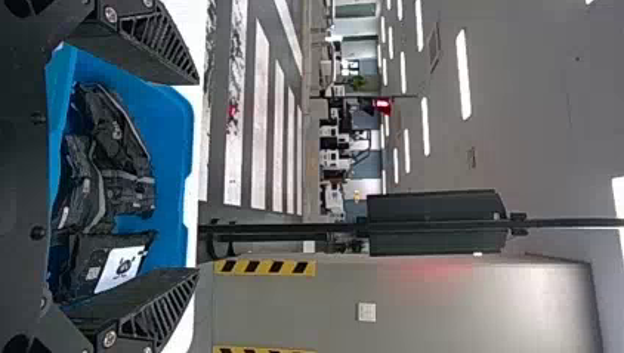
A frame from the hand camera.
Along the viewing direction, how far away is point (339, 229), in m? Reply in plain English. The depth of point (339, 229) is 1.69 meters.
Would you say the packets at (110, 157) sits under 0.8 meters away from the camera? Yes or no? Yes.
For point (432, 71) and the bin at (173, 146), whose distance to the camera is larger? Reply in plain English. Seen from the camera, of point (432, 71) and the bin at (173, 146) the further one is point (432, 71).
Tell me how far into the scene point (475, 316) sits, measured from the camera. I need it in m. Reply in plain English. The camera sees point (475, 316) at a depth of 2.21 meters.
